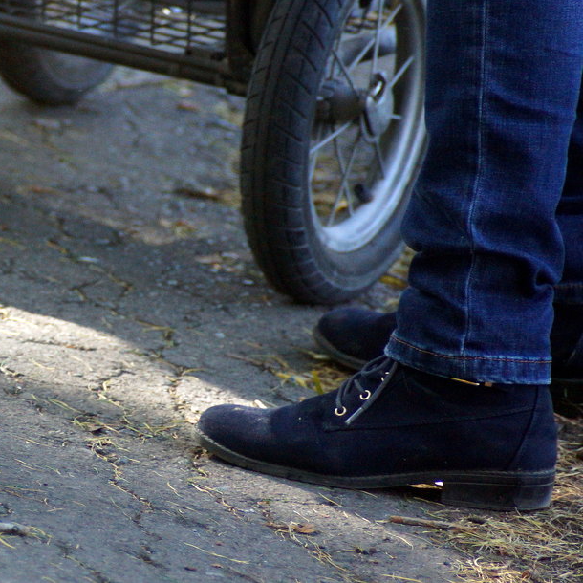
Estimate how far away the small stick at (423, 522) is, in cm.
579.6
